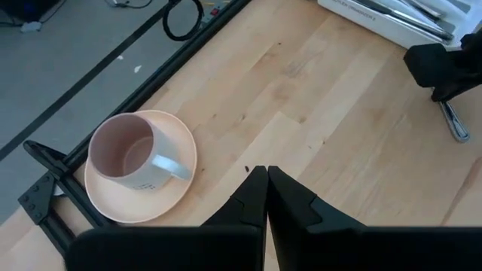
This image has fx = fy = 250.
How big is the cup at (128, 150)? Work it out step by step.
Real span ≈ 12.2 cm
Edges: (101, 124), (162, 184)
Span in the image = √((162 - 101)² + (184 - 124)²) = 86 px
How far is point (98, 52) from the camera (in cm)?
170.9
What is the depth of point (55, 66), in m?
1.712
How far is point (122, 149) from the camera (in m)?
0.392
